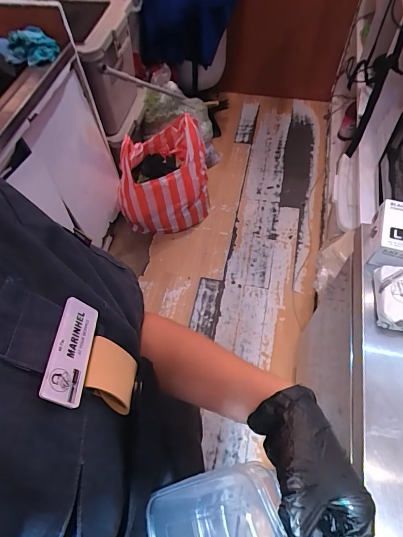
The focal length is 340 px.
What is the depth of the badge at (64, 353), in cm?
22.7
